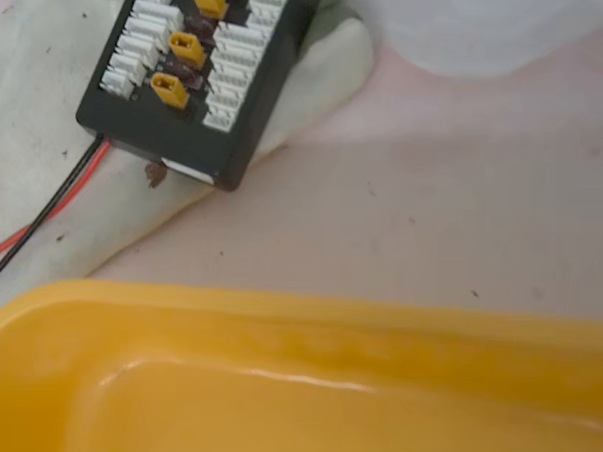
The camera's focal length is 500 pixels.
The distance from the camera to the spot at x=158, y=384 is 17 centimetres.
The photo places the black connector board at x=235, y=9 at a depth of 19 centimetres.
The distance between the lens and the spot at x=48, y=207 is 19 centimetres.
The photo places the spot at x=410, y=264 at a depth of 18 centimetres.
